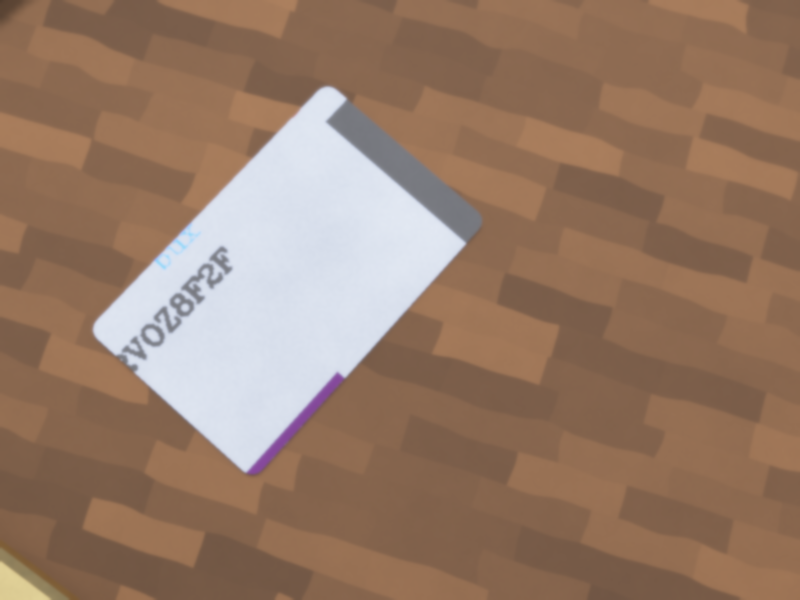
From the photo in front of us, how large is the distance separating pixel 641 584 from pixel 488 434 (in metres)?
0.051

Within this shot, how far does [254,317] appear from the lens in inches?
11.13

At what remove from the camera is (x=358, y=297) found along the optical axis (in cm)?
28.5

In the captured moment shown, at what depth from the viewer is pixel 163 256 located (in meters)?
0.284

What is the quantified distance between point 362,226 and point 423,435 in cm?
5.4

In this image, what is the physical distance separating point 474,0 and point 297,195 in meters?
0.070

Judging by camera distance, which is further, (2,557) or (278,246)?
(278,246)

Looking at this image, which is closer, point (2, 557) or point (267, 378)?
point (2, 557)

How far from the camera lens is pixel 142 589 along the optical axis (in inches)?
10.62

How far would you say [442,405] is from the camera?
0.282 meters

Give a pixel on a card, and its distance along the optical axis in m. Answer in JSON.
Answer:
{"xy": [288, 279], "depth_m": 0.285}

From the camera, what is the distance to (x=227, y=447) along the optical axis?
10.88 inches

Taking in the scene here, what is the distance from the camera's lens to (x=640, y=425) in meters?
0.283

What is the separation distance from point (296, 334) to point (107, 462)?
0.177ft

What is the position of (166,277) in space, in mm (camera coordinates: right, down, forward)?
(-57, -5, 284)

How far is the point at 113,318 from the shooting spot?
281mm

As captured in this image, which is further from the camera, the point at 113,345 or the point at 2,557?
the point at 113,345

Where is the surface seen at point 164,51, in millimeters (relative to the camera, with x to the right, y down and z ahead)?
(-60, -63, 296)
